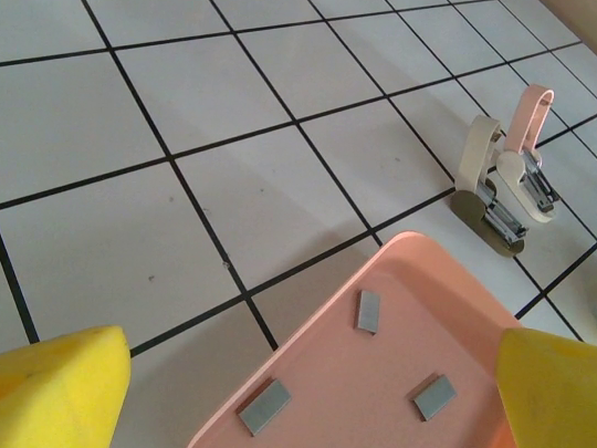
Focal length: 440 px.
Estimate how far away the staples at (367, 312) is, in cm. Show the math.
True size ~ 2.3 cm
Edges: (366, 330), (370, 292)
Size in pixels = sqrt((370 - 366)**2 + (330 - 292)**2) = 38 px
Depth = focal length * true size / size in pixels = 440 * 2.3 / 38 = 26.6 cm
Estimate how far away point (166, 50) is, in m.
0.325
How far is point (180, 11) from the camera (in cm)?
35.4
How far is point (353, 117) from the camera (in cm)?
35.4
